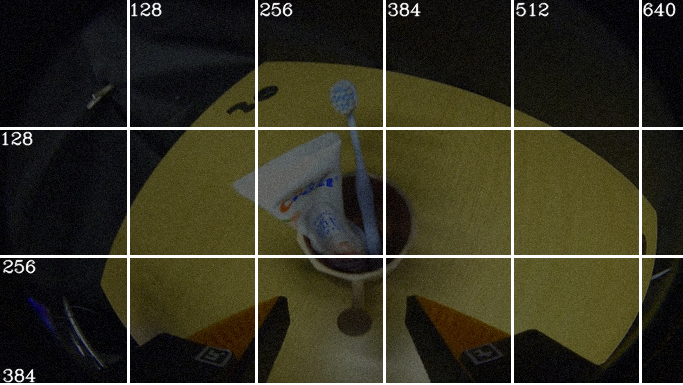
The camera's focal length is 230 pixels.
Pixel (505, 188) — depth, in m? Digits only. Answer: 0.240
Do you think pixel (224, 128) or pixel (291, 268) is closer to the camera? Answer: pixel (291, 268)
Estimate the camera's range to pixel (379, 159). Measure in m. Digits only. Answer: 0.289
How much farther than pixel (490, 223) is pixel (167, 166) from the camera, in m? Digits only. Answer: 0.140
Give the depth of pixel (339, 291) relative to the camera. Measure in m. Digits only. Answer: 0.223
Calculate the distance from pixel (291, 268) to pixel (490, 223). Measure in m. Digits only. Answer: 0.240
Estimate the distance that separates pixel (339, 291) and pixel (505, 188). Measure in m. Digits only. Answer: 0.250
